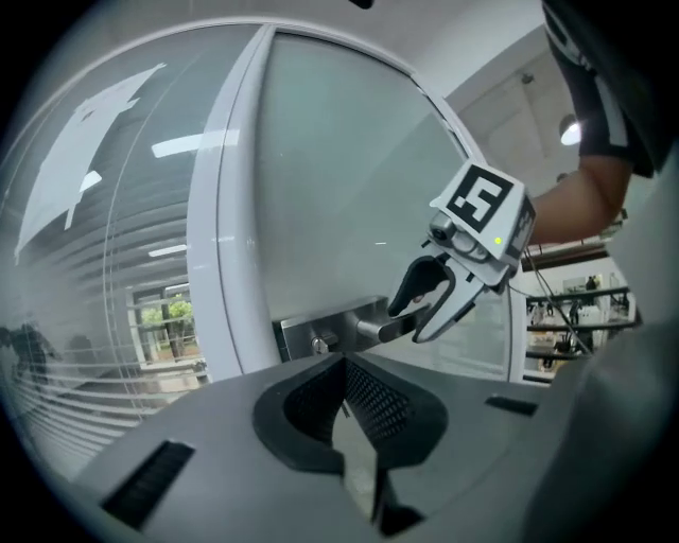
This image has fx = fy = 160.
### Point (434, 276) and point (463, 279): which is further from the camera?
Point (434, 276)

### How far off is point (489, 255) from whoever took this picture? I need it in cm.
12.8 centimetres

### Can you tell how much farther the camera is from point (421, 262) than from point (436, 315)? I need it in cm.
3.9 centimetres

